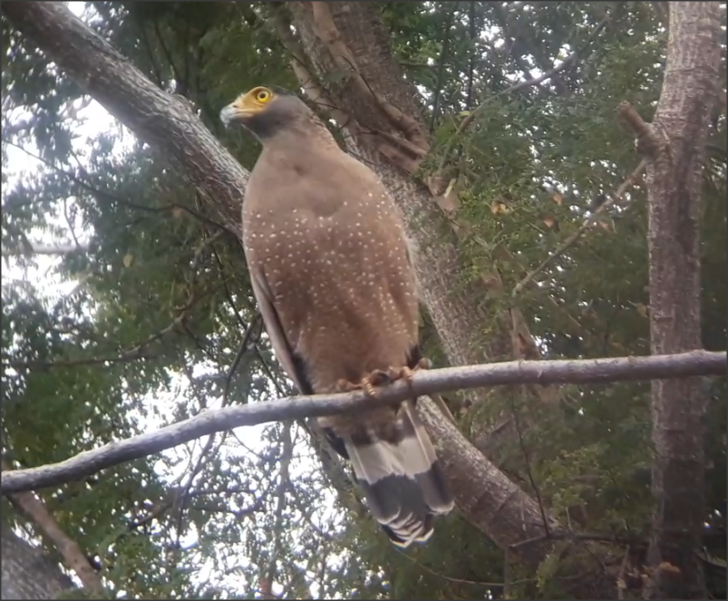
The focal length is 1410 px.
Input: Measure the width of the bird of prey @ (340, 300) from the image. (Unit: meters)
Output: Approximately 0.19 meters.
